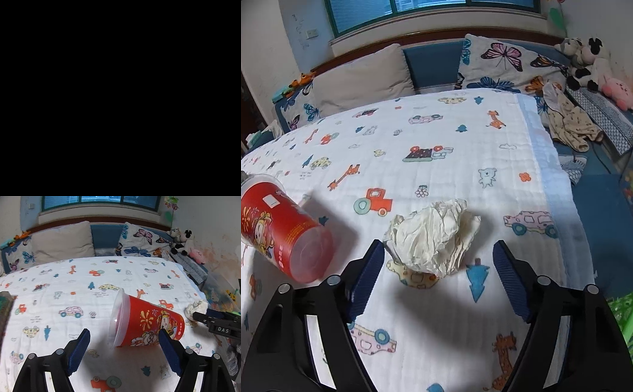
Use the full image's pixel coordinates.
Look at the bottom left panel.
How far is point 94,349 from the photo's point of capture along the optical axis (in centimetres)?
15.8

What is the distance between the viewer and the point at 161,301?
0.842 feet

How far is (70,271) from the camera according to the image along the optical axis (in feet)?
1.02

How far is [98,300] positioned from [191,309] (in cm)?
22.1

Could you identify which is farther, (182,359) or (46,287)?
(46,287)

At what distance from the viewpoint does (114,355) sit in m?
0.15

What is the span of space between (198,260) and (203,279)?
10.98 inches

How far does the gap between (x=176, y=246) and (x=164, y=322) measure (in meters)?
1.28

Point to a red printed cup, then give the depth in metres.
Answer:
[146, 324], 0.127 metres

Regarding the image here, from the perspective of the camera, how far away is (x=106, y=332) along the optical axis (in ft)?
0.60

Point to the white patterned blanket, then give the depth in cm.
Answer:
(89, 280), 28.3 cm

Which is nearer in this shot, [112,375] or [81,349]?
[81,349]

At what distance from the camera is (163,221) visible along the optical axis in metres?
1.45

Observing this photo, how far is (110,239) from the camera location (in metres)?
0.98

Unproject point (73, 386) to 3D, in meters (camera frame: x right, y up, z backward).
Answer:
(-0.073, -0.136, -0.105)

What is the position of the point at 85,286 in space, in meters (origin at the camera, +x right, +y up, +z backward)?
(-0.089, 0.019, -0.265)

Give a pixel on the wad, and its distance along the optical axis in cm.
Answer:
(196, 306), 20.8 cm

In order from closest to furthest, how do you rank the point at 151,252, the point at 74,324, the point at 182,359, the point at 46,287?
the point at 182,359
the point at 74,324
the point at 46,287
the point at 151,252

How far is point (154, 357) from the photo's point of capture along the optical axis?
15.4cm

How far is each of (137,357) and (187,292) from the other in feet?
0.88
